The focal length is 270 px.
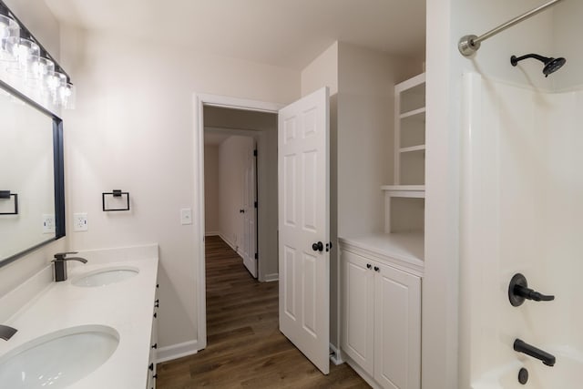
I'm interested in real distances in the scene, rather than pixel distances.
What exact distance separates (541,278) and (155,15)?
273 centimetres

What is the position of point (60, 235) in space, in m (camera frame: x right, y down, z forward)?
(-1.46, 0.26, 1.70)

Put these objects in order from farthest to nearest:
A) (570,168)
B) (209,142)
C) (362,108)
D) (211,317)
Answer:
1. (209,142)
2. (211,317)
3. (362,108)
4. (570,168)

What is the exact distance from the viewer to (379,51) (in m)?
2.19

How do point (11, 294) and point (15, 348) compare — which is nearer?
point (15, 348)

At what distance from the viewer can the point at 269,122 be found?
12.2 feet

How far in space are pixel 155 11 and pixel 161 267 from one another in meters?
1.77

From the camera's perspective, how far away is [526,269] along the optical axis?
1.38 meters

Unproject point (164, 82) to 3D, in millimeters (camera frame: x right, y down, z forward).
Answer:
(-980, -864, 2062)

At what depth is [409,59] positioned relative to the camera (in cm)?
233

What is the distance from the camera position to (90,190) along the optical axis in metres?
1.87

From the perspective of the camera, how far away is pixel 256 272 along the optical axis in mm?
3883

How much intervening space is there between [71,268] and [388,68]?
2.78 m

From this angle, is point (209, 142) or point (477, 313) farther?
point (209, 142)

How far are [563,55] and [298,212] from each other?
1822 mm

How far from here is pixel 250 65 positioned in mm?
2336

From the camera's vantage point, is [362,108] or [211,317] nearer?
[362,108]

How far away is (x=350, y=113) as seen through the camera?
2.08m

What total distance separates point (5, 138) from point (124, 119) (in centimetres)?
84

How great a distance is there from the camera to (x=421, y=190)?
1874mm

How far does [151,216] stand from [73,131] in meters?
0.76

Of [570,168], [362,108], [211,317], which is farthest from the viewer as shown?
[211,317]

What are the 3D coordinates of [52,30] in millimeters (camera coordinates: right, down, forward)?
(-1481, -1016, 1657)
